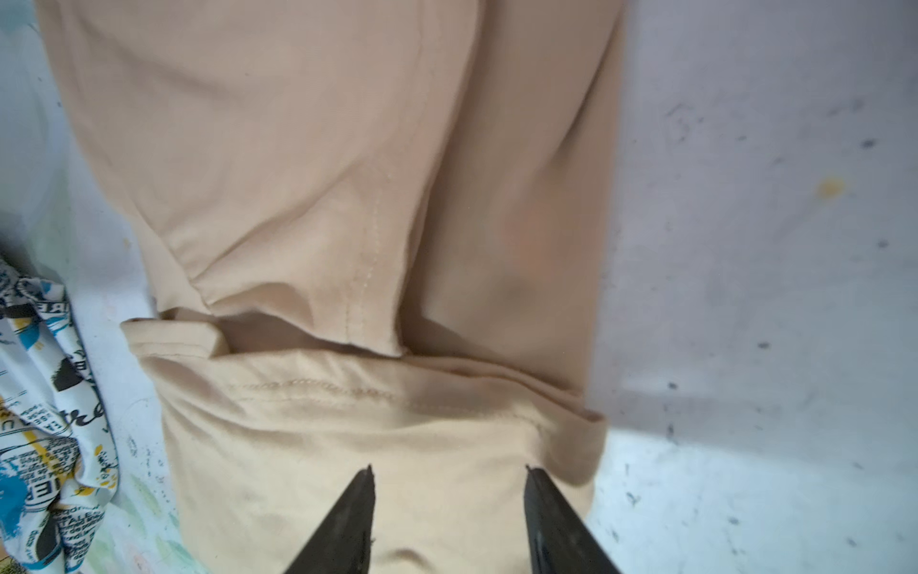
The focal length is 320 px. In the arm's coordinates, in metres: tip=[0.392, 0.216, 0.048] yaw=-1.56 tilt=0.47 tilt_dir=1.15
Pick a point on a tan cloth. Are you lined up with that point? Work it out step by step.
Tan cloth: at (349, 162)
Spot straight below the gripper: (471, 441)
Error right in the picture ≈ -0.044 m
Error up in the picture ≈ 0.087 m
Picture right, in the arm's axes = (cos(yaw), sin(yaw)) = (cos(-1.56), sin(-1.56)) = (0.011, -1.000)
Picture up, in the arm's axes = (-sin(yaw), cos(yaw)) = (1.000, 0.011)
Move = error right × picture right + error up × picture up = -0.044 × (0.011, -1.000) + 0.087 × (1.000, 0.011) = (0.087, 0.045) m
New position = tip + move = (0.392, 0.216) + (0.087, 0.045) = (0.479, 0.261) m
Length of the move = √(0.087² + 0.045²) = 0.098 m
Lined up (within 0.02 m)? 0.098 ≥ 0.02, so no
